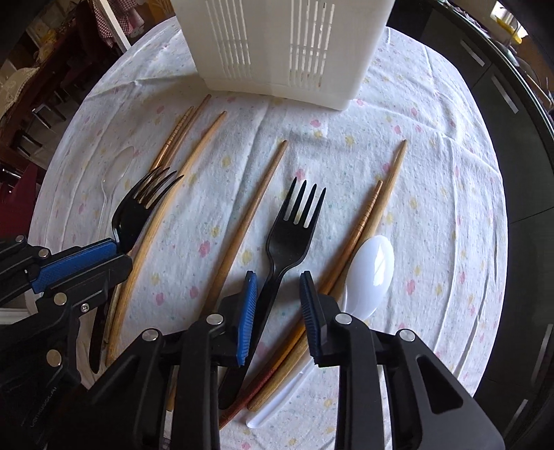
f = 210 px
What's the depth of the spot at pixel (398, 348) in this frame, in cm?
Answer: roughly 6 cm
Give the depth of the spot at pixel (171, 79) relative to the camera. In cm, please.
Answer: roughly 17 cm
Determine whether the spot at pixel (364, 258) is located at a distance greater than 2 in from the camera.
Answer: yes
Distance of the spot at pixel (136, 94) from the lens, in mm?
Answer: roughly 166 mm
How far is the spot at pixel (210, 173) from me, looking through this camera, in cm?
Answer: roughly 14 cm
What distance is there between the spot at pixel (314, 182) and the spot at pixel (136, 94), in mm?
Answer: roughly 220 mm
